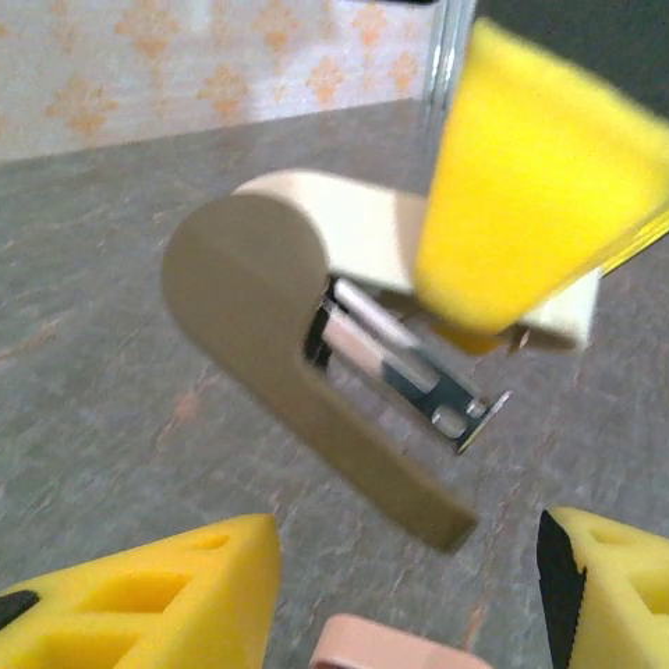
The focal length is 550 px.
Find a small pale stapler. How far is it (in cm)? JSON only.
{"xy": [283, 268], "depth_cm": 8.2}
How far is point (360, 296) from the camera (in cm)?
8.7
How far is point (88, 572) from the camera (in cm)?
7.1
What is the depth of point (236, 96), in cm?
59.3
